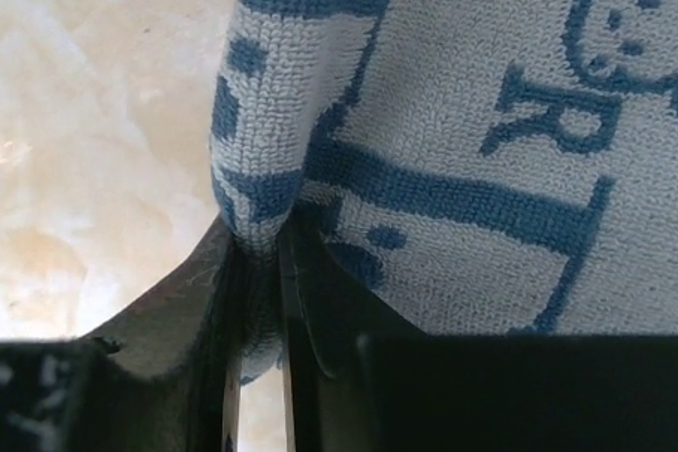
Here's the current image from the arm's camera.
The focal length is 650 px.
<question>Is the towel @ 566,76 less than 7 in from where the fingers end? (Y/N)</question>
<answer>Y.</answer>
